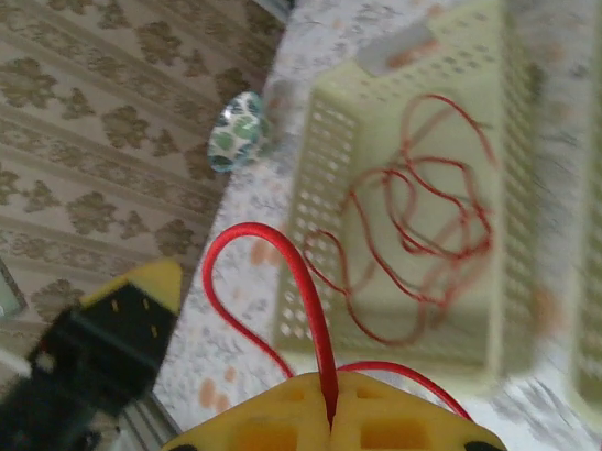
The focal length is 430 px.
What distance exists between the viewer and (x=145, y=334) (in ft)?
0.843

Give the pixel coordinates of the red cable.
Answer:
[258,233]

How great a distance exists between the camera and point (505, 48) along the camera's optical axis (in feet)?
0.961

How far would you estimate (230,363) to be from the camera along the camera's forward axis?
1.832 feet

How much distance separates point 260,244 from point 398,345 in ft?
0.863

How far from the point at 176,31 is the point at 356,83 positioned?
38.7 cm

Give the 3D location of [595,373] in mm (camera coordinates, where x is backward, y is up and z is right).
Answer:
(-217, -79, 157)

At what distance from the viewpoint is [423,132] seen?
42.8cm

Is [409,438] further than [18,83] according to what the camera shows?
No

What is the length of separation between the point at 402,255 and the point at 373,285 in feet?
0.137

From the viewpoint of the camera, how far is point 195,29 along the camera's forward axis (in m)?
0.704

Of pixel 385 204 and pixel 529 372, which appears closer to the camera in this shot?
pixel 529 372

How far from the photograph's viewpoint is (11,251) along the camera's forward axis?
1.995ft

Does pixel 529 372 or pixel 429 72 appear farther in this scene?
pixel 429 72

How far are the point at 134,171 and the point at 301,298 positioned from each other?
0.413 m

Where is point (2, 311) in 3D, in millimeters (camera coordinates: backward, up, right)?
(-263, -51, -177)

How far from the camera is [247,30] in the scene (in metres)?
0.758

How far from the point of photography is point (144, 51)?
665mm
